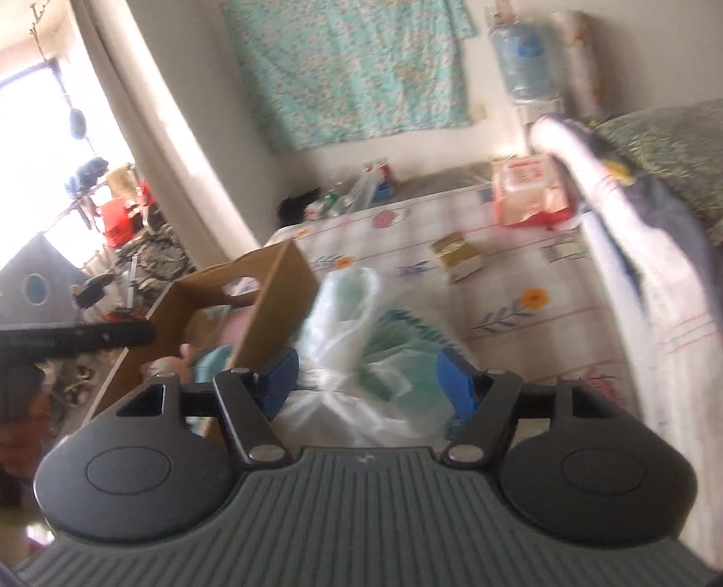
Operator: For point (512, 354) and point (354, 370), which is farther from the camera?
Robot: point (512, 354)
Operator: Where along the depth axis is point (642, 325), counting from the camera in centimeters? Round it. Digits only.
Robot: 25
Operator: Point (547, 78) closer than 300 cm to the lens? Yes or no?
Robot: Yes
